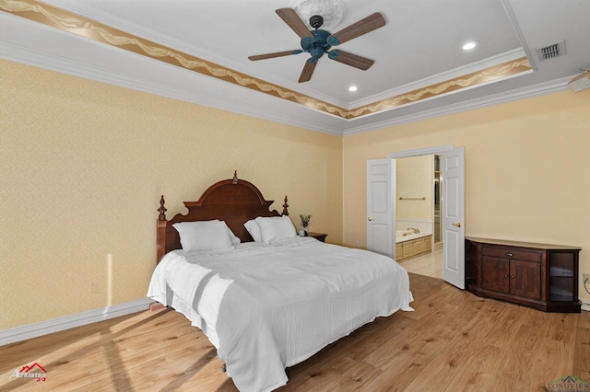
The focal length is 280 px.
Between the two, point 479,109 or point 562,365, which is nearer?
point 562,365

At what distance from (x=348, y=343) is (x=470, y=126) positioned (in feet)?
11.9

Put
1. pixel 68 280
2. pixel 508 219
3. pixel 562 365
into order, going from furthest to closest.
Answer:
pixel 508 219 → pixel 68 280 → pixel 562 365

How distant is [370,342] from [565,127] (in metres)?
3.59

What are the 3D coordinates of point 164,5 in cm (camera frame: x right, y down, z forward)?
(-117, -171, 252)

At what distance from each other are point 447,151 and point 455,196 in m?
0.73

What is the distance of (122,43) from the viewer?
9.07 ft

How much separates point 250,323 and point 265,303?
0.54 ft

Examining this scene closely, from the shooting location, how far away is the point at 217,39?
3049 millimetres

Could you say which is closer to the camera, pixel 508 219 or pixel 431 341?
pixel 431 341

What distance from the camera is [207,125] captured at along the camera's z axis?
401cm

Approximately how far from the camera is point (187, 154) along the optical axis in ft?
12.5

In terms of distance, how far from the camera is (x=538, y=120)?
12.0 feet

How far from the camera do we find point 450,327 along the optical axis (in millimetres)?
2908

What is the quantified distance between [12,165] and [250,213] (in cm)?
265

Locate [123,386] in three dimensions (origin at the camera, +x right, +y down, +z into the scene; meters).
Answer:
(-1.21, 1.35, 1.98)

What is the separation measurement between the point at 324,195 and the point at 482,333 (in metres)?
3.40

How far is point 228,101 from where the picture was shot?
4.16 meters

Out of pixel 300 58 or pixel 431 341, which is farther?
pixel 300 58

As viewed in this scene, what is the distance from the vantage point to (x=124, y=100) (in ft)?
10.9

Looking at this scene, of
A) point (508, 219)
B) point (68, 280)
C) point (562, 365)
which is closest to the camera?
point (562, 365)

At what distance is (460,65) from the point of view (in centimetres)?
369

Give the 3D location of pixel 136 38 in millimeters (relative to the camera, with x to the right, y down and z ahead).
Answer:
(-1611, -1611, 2854)
